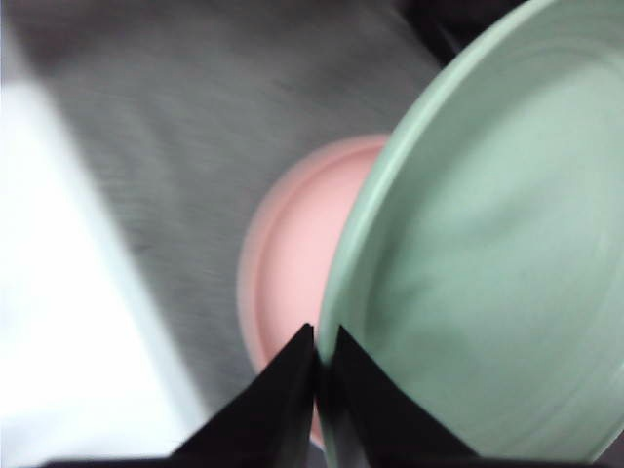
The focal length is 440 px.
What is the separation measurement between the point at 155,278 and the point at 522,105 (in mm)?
240

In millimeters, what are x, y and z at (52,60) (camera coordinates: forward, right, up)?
(314, -190, 122)

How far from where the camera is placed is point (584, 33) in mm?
117

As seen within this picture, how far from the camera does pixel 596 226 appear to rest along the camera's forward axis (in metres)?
0.163

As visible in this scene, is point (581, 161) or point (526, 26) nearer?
point (526, 26)

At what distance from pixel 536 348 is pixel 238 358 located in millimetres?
178

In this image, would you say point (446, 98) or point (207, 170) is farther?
point (207, 170)

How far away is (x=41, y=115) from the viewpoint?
0.304 metres

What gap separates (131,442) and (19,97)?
242mm

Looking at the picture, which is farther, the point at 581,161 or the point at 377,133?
the point at 377,133

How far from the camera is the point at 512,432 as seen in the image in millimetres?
172

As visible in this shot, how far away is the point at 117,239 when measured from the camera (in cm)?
29.0

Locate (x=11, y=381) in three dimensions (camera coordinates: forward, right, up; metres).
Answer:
(0.264, -0.185, -0.090)

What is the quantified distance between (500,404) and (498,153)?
0.319 ft

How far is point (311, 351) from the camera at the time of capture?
4.06 inches

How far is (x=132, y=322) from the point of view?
0.279 m

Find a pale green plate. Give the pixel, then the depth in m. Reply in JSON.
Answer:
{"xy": [488, 253], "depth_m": 0.143}

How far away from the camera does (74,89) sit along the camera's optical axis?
0.311m
